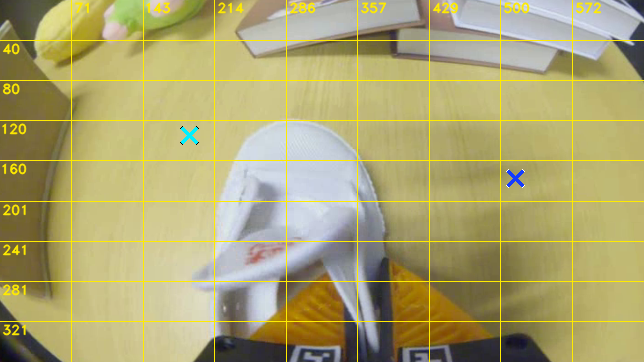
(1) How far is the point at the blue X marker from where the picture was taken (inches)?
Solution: 7.5
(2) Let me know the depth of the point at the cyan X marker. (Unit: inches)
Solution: 9.5
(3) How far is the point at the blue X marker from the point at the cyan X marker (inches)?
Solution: 10.6
